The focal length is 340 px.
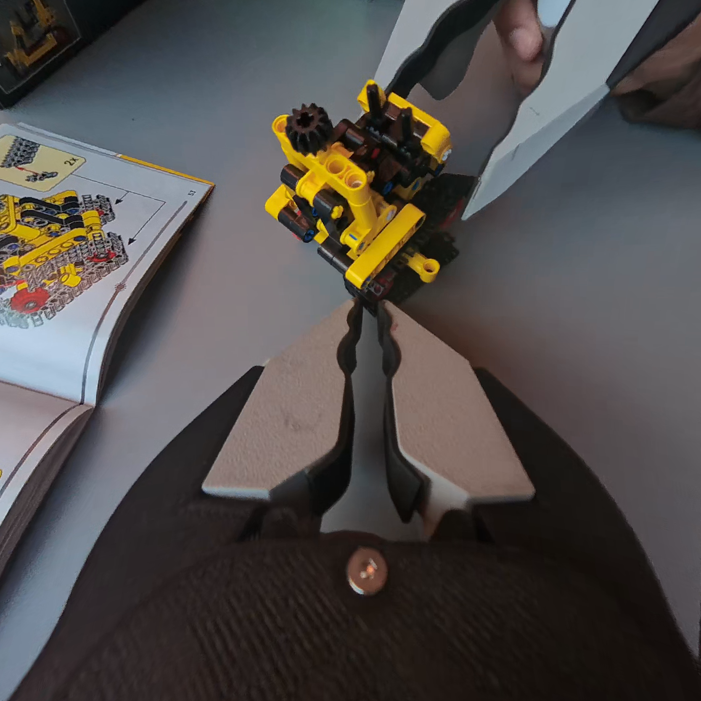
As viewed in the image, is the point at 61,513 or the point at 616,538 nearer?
the point at 616,538

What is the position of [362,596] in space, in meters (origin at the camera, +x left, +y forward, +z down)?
(-0.002, 0.049, 0.034)

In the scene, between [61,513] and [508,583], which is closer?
[508,583]

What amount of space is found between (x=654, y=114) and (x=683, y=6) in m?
0.141

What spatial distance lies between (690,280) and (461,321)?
153mm

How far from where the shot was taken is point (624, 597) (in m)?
0.050

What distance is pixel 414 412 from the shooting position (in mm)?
81

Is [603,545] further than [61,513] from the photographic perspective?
No

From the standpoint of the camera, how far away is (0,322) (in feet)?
0.449

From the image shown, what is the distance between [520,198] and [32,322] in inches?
9.68

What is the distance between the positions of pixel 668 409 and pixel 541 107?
0.161m

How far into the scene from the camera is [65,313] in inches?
5.44

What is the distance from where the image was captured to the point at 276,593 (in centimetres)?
5.0

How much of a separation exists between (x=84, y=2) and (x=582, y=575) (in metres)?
0.309

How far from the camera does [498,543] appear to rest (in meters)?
0.057

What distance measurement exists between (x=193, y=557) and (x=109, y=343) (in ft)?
0.370

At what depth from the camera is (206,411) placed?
8.4 cm

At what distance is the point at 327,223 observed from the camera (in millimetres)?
119

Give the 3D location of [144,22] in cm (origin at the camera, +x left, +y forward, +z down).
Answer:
(12.4, 20.3, -19.9)

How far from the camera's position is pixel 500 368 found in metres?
0.165

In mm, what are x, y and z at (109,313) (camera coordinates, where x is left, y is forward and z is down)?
(94, 139, -16)
